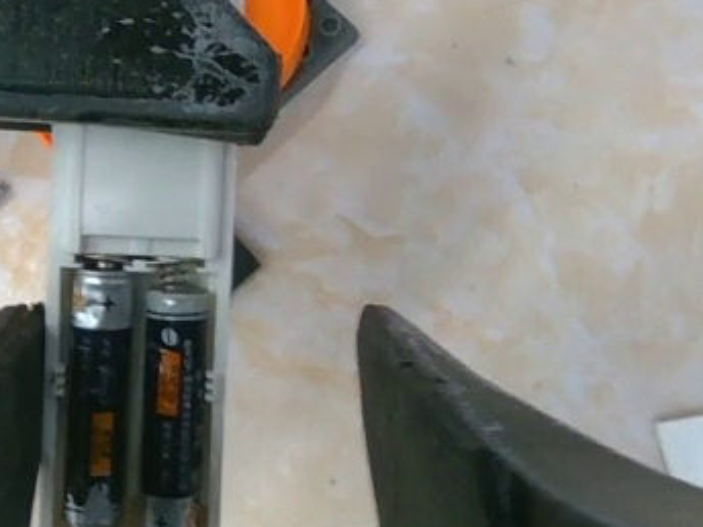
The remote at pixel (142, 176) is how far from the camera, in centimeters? ~13.2cm
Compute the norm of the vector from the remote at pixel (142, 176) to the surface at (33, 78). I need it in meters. ~0.022m
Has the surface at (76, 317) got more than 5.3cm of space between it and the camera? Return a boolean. true
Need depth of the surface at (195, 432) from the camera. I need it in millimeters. ~138mm
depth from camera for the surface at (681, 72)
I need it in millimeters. ~359mm
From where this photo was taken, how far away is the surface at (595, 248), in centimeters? ~34.7cm
